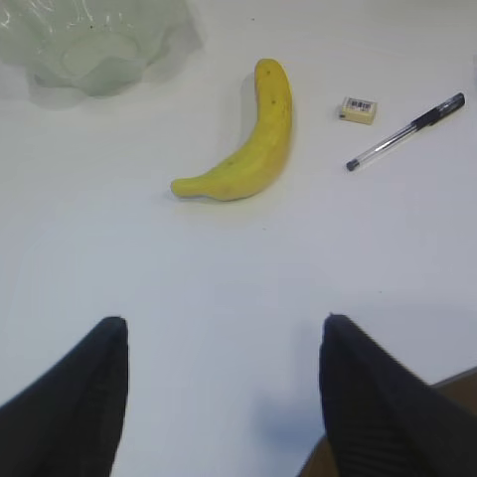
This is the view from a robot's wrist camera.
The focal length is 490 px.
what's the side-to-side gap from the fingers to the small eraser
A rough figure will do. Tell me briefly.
Around 135 mm to the right.
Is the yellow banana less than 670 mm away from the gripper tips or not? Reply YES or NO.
YES
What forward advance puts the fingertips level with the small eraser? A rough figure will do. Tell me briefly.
Estimated 384 mm.
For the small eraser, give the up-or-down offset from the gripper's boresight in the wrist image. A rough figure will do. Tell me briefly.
Target offset 3 mm up.
